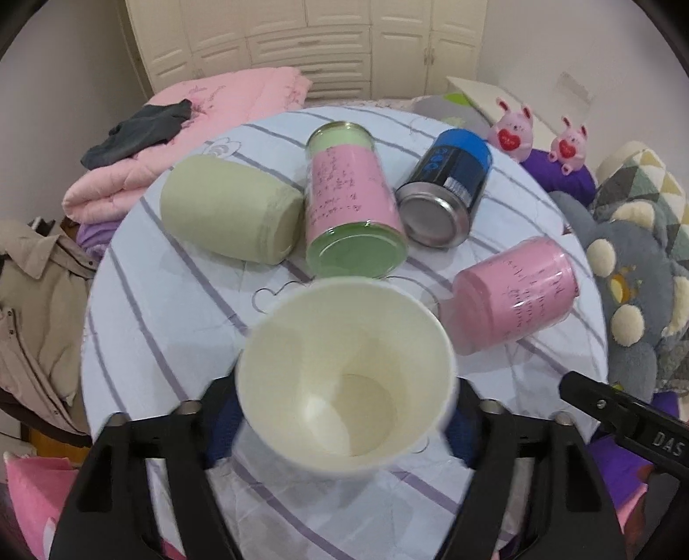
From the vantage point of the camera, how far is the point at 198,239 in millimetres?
186

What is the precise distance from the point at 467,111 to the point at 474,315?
115.2 cm

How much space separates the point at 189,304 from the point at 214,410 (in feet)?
0.50

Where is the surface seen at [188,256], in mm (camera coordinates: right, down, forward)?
(-143, -22, 219)

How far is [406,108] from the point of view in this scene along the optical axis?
1.14 metres

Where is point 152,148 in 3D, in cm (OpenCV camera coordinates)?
(-61.6, -42.8, 63.7)

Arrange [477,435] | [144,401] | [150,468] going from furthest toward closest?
[144,401]
[150,468]
[477,435]

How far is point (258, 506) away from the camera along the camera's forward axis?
0.382 ft

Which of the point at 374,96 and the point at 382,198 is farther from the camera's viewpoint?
the point at 374,96

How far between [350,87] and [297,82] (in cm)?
65.9

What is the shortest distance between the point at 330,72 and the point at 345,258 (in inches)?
73.05

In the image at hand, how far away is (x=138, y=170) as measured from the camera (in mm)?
610

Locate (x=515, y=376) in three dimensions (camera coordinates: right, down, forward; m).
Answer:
(0.121, 0.068, 0.156)

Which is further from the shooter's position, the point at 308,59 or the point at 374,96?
the point at 374,96

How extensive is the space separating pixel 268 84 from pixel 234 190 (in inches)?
43.54

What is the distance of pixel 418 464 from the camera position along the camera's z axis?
13.3 centimetres

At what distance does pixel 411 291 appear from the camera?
196 millimetres

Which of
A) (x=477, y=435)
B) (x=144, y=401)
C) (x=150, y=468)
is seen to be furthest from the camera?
(x=144, y=401)

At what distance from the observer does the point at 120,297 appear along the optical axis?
0.646 feet

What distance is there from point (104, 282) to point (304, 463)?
286mm

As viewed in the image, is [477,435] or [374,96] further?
[374,96]

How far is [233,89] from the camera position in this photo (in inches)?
34.08

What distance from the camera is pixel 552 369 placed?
6.04 inches
